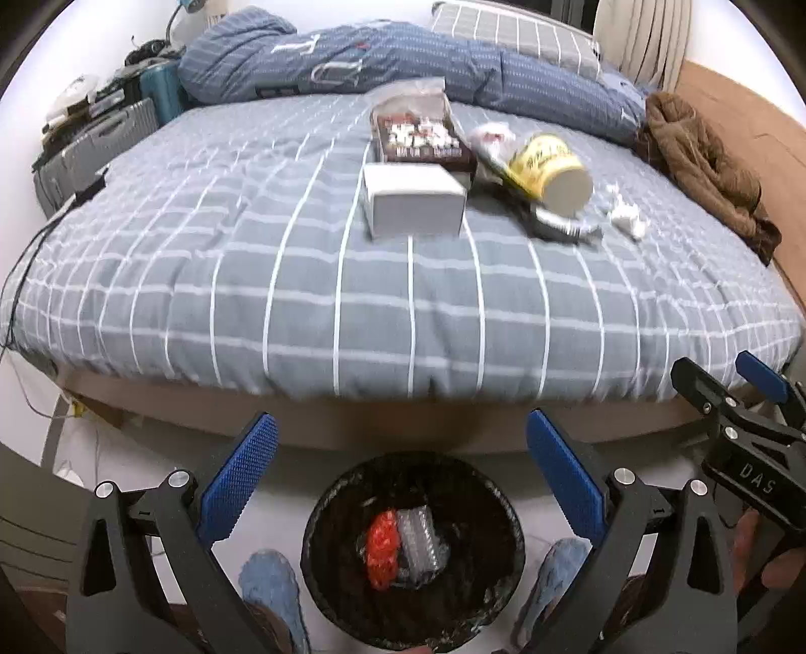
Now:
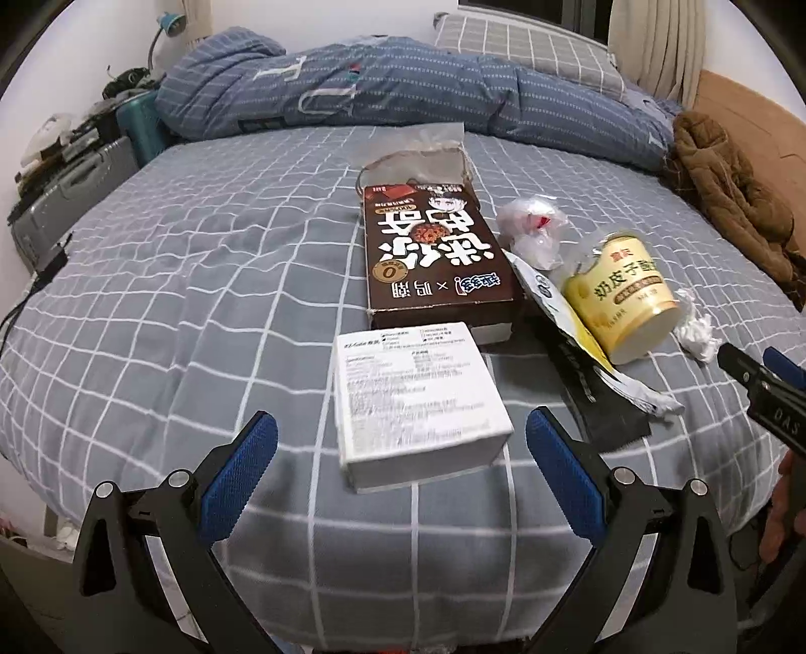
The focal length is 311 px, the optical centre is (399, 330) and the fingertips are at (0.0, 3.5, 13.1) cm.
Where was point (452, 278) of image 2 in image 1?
[432, 151]
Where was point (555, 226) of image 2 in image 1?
[505, 140]
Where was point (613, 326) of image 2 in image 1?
[538, 181]
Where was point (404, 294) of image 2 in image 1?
[403, 154]
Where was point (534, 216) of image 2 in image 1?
[490, 134]
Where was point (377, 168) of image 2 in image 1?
[384, 106]
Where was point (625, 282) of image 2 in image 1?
[545, 156]
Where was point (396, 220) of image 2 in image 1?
[398, 128]
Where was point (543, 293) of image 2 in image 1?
[493, 164]
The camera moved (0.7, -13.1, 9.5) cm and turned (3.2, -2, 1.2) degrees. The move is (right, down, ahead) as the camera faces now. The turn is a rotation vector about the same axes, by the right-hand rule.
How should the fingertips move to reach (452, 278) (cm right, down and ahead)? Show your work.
Match in image 1: (432, 151)
Lens distortion: too large to triangulate
Depth ≈ 17.7 cm
Right of the camera = (x - centre x) × depth / focal length = (452 - 399) × 17.7 / 311 = 3.0 cm
Down from the camera = (y - centre y) × depth / focal length = (278 - 330) × 17.7 / 311 = -3.0 cm
From the fingertips = (right, down, depth) - fingertips = (3.0, -3.0, 17.7) - (0.0, 3.5, 13.1) = (3.0, -6.5, 4.6) cm
If I closed now, would that point be between the fingertips? no
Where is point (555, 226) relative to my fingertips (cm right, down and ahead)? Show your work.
Match in image 1: (505, 140)
Lens distortion: too large to triangulate
Depth ≈ 22.0 cm
Right of the camera ≈ 12.7 cm
Down from the camera ≈ -8.5 cm
From the fingertips = (right, down, depth) - fingertips = (12.7, -8.5, 22.0) - (0.0, 3.5, 13.1) = (12.7, -12.0, 8.9) cm
If I closed now, would that point be between the fingertips? no
